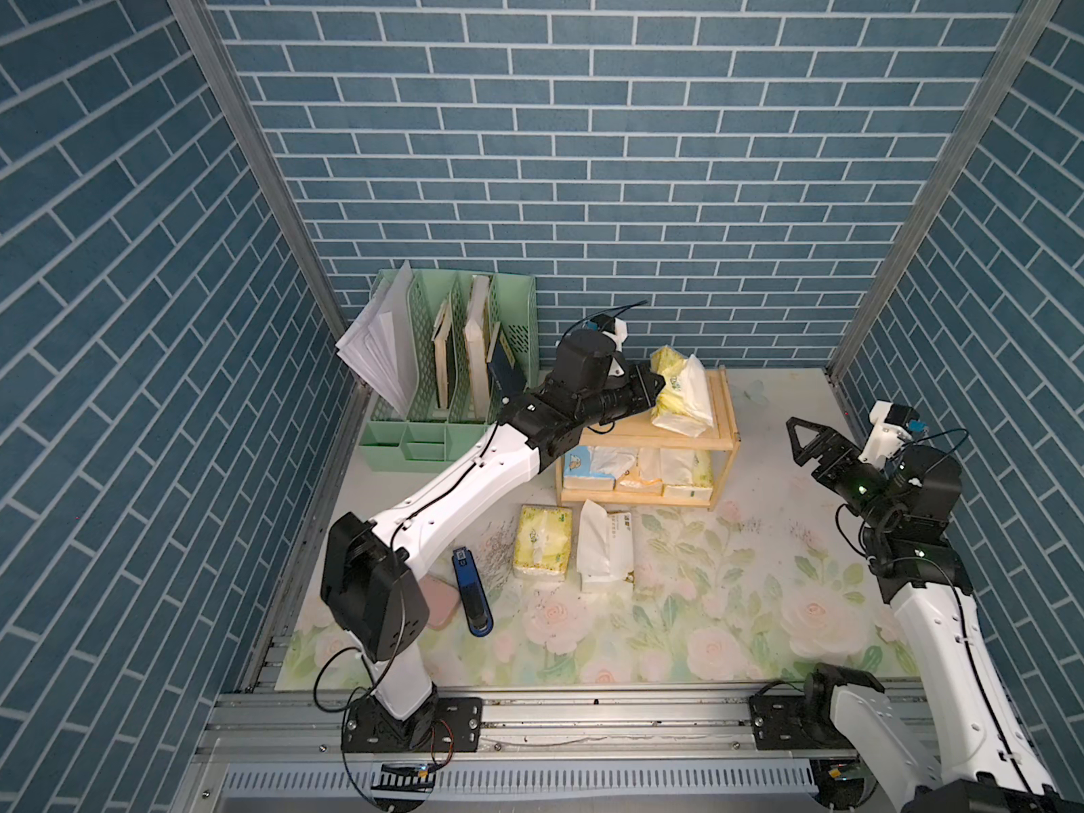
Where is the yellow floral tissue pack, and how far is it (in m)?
(544, 540), 0.909 m
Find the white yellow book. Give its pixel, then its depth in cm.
(475, 331), 92.8 cm
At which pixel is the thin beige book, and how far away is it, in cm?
(442, 330), 100.9 cm
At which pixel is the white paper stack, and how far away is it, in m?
(381, 348), 0.927 m
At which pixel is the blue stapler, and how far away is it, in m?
(481, 623), 0.839 m
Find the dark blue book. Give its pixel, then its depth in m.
(499, 366), 1.027 m
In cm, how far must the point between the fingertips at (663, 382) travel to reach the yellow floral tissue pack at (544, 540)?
37.1
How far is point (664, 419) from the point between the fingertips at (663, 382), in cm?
5.9
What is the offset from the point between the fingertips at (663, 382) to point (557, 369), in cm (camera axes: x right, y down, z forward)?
-15.4, -0.4, -17.5
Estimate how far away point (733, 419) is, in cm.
85.1
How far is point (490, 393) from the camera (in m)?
1.059
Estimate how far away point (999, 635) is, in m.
0.801
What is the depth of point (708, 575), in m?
0.913
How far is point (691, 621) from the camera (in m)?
0.860
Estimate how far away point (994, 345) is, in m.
0.802
